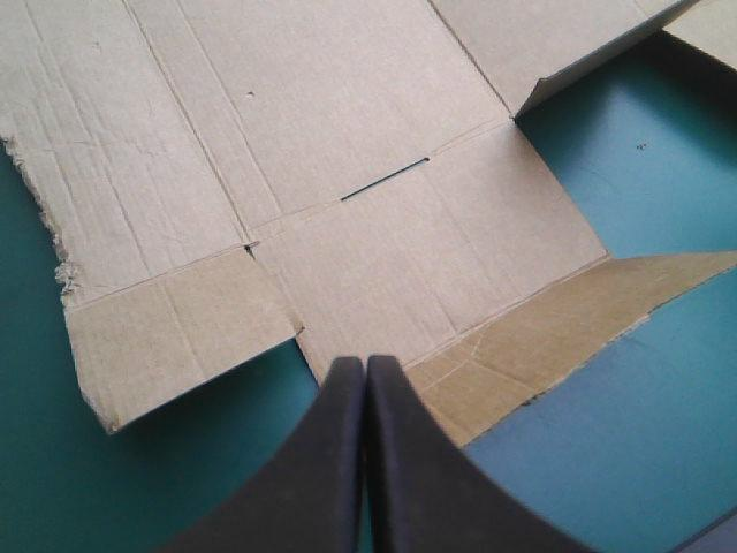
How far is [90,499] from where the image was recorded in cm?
27.7

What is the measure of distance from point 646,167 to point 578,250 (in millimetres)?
71

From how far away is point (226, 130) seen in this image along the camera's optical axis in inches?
13.62

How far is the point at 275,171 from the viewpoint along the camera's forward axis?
0.338 meters

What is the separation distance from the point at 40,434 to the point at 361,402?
0.845 ft

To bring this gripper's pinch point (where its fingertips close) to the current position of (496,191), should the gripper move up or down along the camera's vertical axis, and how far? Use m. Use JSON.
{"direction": "up", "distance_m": 0.065}

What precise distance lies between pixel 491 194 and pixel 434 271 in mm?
60

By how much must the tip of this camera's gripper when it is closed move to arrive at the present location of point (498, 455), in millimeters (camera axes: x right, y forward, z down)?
(66, 167, 73)

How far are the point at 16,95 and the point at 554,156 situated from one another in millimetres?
328

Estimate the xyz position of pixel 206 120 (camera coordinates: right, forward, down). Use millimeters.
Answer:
(-96, 348, -78)

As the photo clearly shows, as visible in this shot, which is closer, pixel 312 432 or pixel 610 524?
pixel 312 432

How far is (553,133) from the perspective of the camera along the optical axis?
0.351 m

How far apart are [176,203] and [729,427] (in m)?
0.319

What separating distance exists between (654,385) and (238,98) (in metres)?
0.287

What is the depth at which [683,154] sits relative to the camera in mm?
348

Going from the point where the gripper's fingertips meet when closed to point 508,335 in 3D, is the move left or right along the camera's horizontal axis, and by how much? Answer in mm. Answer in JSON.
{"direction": "right", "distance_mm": 70}

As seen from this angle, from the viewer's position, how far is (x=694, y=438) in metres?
0.293

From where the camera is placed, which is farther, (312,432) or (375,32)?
(375,32)

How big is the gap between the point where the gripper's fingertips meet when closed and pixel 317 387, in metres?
0.183

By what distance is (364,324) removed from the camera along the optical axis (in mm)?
307

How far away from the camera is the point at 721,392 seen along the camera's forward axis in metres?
0.301

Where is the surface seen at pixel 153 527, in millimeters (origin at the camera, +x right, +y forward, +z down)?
(-100, 273, 133)

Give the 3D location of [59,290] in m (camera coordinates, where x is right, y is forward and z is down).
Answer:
(-0.164, 0.310, 0.023)

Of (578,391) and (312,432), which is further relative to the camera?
(578,391)

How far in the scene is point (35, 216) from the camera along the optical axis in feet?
1.062
